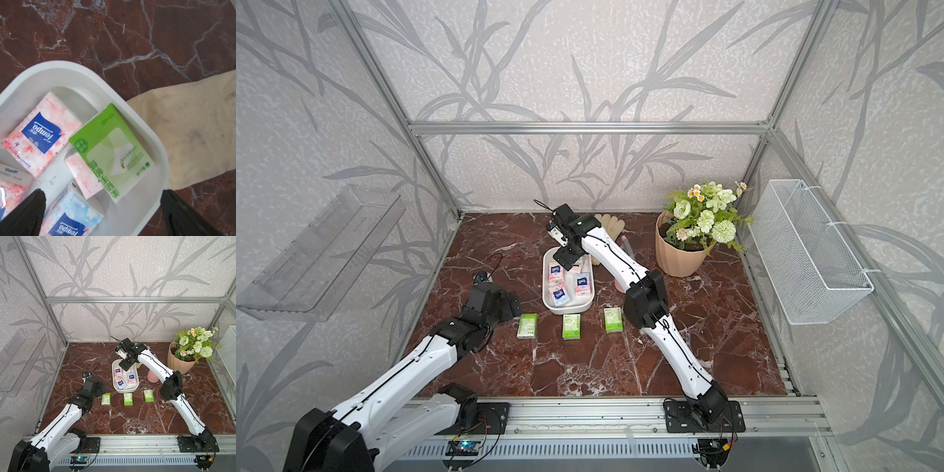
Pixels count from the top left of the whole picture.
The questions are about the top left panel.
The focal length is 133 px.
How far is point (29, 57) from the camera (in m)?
0.165
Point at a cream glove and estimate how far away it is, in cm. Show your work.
Pixel: (204, 131)
Edges: (197, 81), (232, 169)
Apparent span = sqrt((232 - 197)**2 + (169 - 81)**2) = 95 px
Real span ~ 13.7 cm
Distance from the camera = focal length * real span / apparent span = 133 * 13.7 / 95 = 19.2 cm
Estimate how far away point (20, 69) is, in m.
0.164
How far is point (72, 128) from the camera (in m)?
0.144
